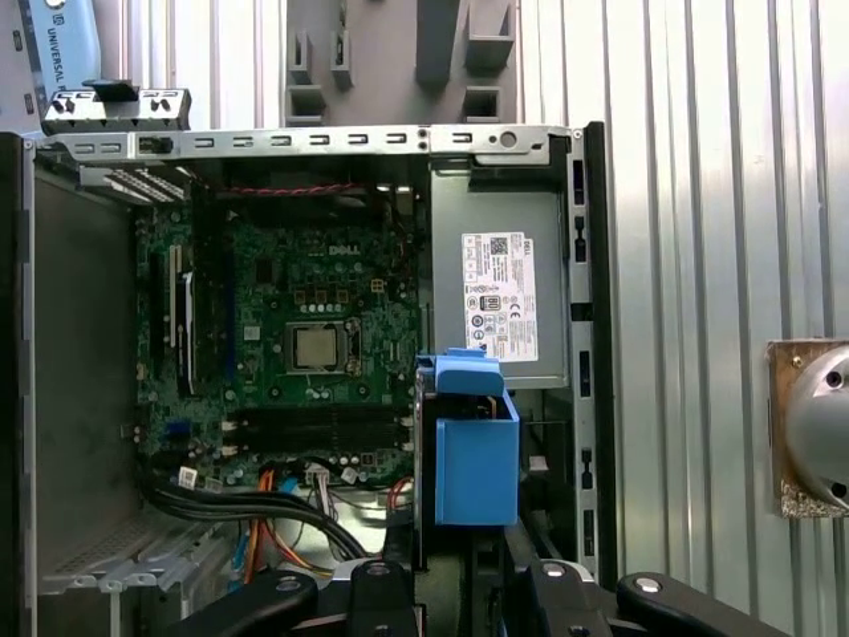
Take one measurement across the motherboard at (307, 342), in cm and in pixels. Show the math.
Real span ≈ 24.1 cm
Endpoints: (138, 342), (418, 342)
Span in the image = 418 - 138 = 280 px
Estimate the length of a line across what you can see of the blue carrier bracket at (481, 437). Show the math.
Real span ≈ 2.0 cm
Endpoints: (436, 438), (519, 437)
Span in the image = √((519 - 436)² + (438 - 437)²) = 83 px
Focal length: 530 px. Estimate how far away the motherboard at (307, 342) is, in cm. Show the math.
Distance from the camera = focal length · real span / span in the image = 530 · 24.1 / 280 = 45.6 cm
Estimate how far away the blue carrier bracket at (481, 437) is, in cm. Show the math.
Distance from the camera = focal length · real span / span in the image = 530 · 2.0 / 83 = 12.8 cm
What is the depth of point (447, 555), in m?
0.133
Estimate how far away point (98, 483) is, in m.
0.394
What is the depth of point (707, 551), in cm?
46.7
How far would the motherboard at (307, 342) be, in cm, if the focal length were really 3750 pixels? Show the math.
Distance from the camera = focal length · real span / span in the image = 3750 · 24.1 / 280 = 322.8 cm
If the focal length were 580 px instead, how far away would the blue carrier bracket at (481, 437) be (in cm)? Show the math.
Distance from the camera = focal length · real span / span in the image = 580 · 2.0 / 83 = 14.0 cm
